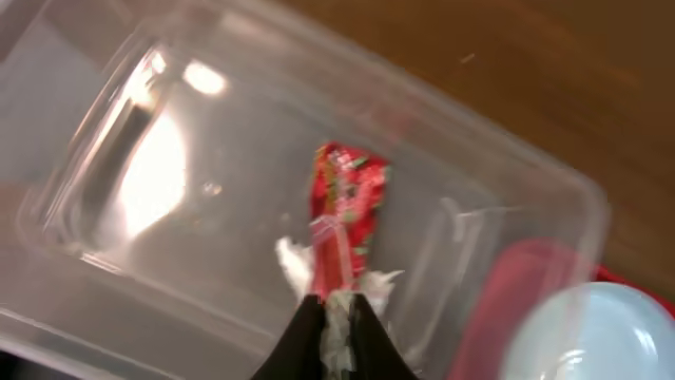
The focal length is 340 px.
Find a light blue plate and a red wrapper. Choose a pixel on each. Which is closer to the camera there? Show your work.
Light blue plate: pixel (622, 349), depth ≈ 30.3 cm
Red wrapper: pixel (350, 170), depth ≈ 25.4 cm
Compare the depths: 25.4 < 30.3
Closer: red wrapper
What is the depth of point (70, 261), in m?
0.23
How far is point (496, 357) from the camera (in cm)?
28.4
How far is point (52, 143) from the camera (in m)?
0.23
